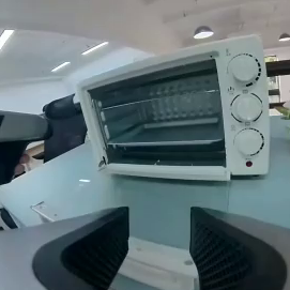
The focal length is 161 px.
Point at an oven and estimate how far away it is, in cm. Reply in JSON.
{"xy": [176, 110], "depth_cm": 57.0}
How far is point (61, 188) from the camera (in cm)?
40.7
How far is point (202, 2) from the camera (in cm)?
371.5
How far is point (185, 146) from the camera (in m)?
0.366
